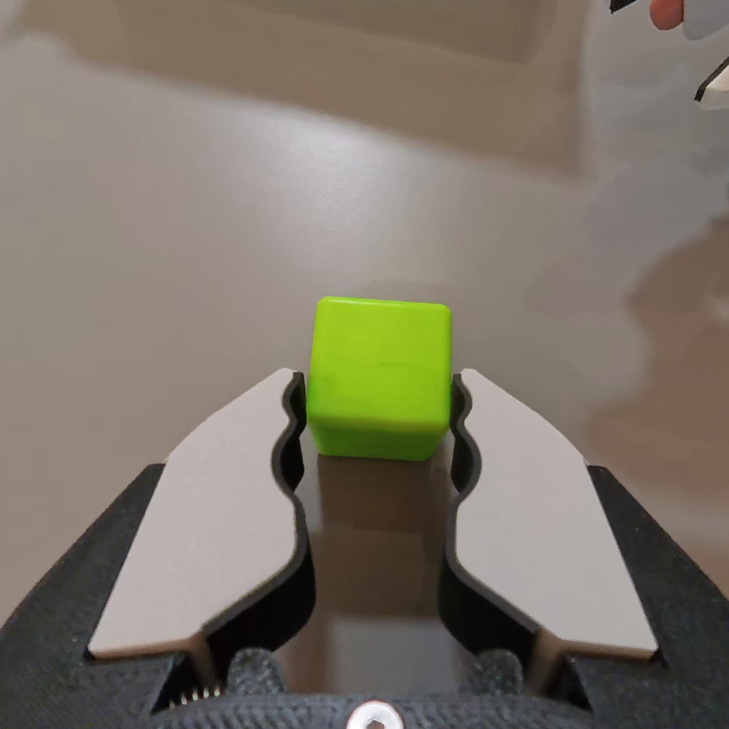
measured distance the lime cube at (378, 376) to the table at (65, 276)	14.6 centimetres
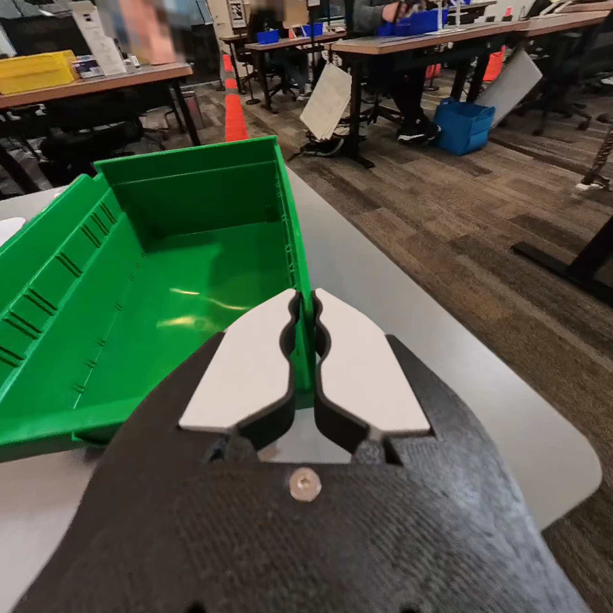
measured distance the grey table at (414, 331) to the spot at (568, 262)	153.8 centimetres
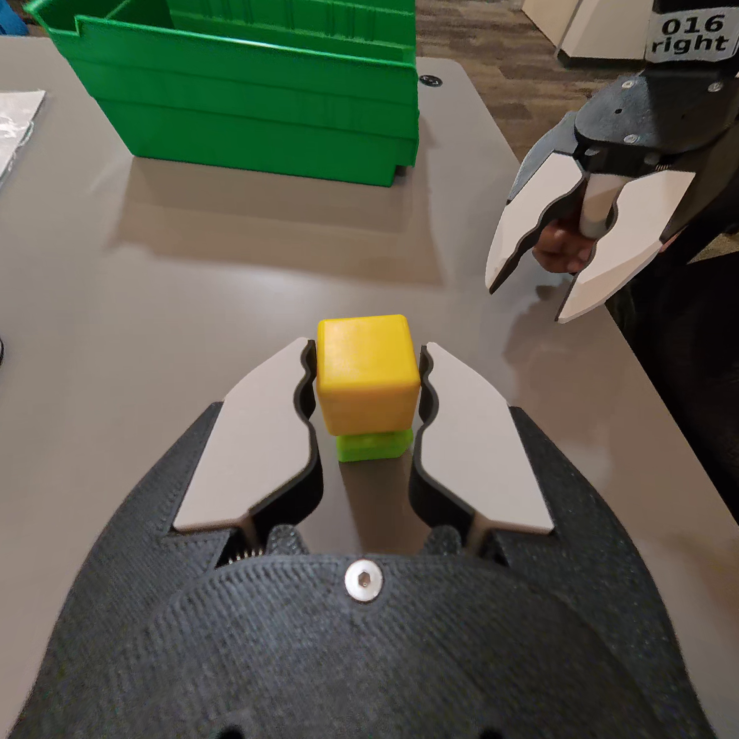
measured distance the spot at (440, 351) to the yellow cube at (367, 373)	3.0 centimetres
